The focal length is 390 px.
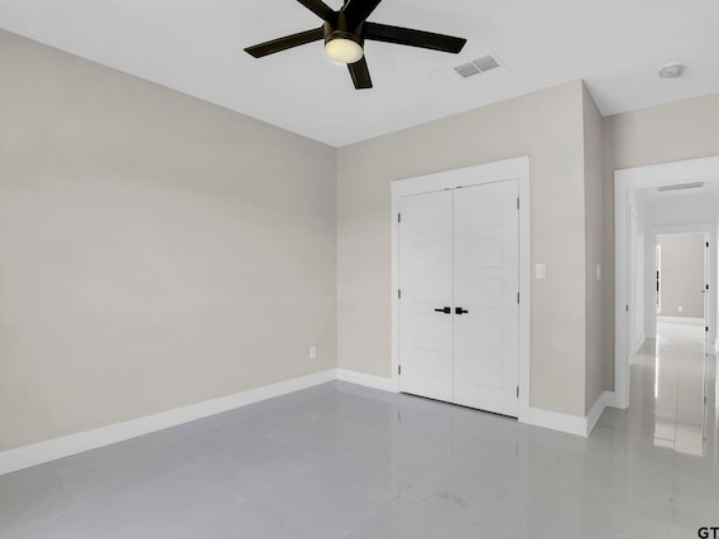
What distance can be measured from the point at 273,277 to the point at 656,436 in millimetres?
3664

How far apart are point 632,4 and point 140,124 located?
349cm

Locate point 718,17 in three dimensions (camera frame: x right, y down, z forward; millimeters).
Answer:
(2184, -1540, 2388)

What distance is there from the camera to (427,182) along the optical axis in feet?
13.3

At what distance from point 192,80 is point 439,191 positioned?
8.04ft

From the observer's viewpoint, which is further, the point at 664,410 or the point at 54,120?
the point at 664,410

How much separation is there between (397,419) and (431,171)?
2.48m

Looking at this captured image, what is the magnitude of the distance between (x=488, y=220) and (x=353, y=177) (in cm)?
180

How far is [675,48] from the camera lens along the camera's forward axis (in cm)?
273

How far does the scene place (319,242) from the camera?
466 cm

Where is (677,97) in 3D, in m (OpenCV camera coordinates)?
(2.81, -1.52, 3.46)

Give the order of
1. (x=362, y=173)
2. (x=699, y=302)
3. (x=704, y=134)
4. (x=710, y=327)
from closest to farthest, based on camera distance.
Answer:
1. (x=704, y=134)
2. (x=362, y=173)
3. (x=710, y=327)
4. (x=699, y=302)

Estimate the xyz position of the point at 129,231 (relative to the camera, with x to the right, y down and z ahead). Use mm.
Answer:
(-1822, -302, 3071)

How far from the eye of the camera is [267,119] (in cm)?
400

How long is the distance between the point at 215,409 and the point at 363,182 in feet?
9.56

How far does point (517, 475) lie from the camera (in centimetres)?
253

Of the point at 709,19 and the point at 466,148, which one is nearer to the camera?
the point at 709,19

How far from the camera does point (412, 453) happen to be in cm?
282

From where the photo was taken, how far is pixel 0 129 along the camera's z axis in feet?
8.22

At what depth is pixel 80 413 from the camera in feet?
9.19

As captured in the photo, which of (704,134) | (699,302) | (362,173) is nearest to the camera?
(704,134)

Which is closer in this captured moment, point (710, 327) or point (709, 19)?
point (709, 19)

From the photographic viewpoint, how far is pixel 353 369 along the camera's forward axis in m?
4.69
